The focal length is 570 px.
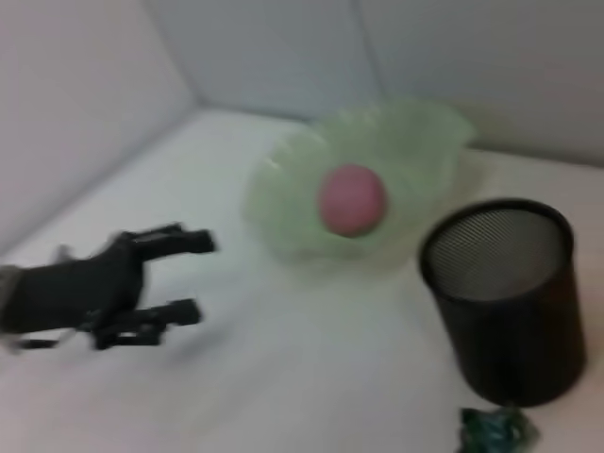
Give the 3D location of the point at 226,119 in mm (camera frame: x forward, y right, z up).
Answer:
(873, -126, 166)

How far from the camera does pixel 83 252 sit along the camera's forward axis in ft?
2.384

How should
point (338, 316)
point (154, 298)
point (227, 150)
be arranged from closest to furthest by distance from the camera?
point (338, 316) → point (154, 298) → point (227, 150)

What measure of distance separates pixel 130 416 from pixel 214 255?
0.620 ft

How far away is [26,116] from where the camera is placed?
30.38 inches

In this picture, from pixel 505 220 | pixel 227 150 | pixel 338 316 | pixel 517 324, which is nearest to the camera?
pixel 517 324

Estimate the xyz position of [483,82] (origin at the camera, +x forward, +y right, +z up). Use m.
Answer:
(0.519, 0.158, 0.131)

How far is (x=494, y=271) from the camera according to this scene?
371 millimetres

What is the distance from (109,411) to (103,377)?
44 millimetres

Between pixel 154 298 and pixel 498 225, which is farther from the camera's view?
pixel 154 298

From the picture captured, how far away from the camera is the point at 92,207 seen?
2.680 feet

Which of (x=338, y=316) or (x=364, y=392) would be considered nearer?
(x=364, y=392)

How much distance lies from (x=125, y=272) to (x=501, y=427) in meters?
0.277

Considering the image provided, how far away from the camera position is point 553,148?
0.510 metres

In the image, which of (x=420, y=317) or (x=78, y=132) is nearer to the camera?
(x=420, y=317)

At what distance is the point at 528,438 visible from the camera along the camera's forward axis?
336mm

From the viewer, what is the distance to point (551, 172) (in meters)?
0.502

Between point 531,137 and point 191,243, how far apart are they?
1.040 feet

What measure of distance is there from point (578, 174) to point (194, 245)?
12.89 inches

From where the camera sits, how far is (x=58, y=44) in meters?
0.776

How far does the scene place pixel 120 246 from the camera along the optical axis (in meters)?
0.438

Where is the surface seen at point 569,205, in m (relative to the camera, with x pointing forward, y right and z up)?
(0.466, 0.211, 0.018)

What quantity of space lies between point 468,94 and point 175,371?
1.201 ft
